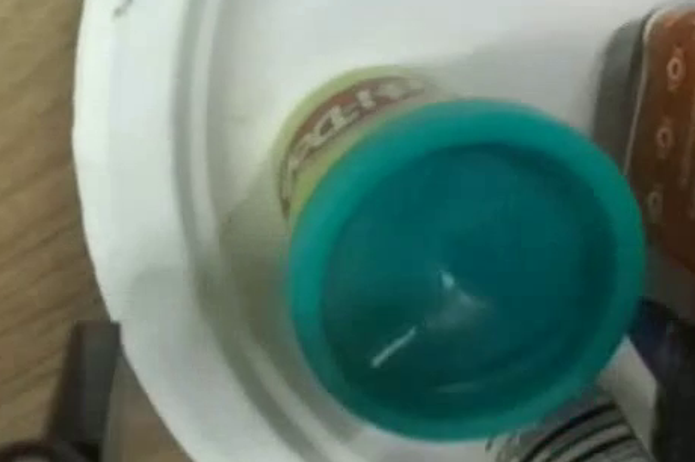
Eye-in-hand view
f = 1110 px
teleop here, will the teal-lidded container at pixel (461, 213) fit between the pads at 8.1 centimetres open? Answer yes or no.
yes
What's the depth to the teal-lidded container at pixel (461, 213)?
15.6 centimetres
